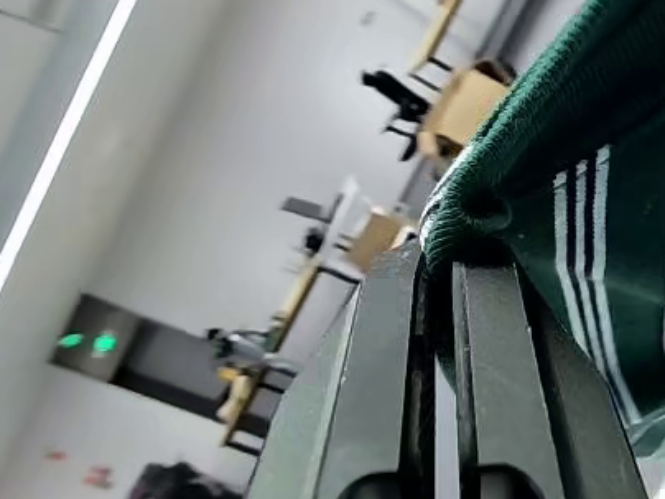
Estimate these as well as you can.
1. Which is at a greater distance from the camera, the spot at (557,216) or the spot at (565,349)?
spot at (557,216)
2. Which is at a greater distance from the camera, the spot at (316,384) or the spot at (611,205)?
spot at (611,205)
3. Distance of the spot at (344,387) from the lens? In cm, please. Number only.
6.3
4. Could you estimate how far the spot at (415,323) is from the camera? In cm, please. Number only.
7.1
